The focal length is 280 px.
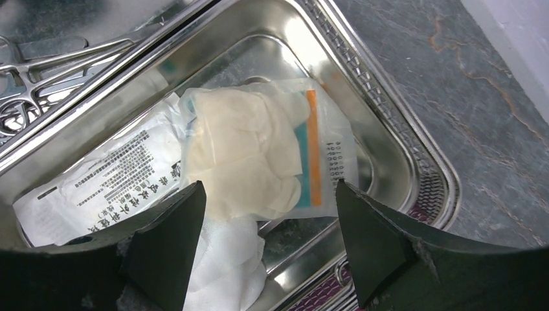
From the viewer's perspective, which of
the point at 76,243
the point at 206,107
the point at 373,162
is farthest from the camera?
the point at 373,162

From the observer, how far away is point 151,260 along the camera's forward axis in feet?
0.272

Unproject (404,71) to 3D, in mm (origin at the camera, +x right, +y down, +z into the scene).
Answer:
(101, -66, 215)

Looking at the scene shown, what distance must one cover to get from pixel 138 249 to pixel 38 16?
7.88 inches

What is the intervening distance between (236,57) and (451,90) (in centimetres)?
16.8

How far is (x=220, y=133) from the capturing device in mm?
173

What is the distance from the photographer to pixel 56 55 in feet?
0.608

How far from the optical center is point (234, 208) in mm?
176

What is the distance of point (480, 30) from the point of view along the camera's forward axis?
0.219m

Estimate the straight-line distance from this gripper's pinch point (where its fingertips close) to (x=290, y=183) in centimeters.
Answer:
3.6

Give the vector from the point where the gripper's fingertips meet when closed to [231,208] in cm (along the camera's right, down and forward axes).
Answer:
(-2.4, 1.6, 2.6)

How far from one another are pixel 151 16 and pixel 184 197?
0.140 meters

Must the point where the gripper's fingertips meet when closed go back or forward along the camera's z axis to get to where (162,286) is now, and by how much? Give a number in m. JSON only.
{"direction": "back", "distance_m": 0.058}

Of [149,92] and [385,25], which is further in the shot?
[385,25]

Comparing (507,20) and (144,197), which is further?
(507,20)

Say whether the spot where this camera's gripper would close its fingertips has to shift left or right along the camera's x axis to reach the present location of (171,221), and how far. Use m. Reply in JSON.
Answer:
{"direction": "left", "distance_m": 0.034}

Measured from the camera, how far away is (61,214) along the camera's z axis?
186 mm

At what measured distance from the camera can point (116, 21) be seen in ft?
0.612

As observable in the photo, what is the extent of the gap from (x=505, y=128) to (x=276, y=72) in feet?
0.615

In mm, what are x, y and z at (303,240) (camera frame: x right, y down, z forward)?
(23, 63, 209)

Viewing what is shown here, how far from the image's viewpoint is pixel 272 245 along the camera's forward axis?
206mm

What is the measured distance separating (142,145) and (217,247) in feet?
0.286

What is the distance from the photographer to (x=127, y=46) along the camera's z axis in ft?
0.612

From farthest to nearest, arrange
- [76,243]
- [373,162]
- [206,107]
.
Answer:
1. [373,162]
2. [206,107]
3. [76,243]

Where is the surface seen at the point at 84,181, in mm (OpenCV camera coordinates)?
(-128, 17, 188)

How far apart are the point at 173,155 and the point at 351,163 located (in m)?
0.123

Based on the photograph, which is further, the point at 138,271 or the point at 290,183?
the point at 290,183
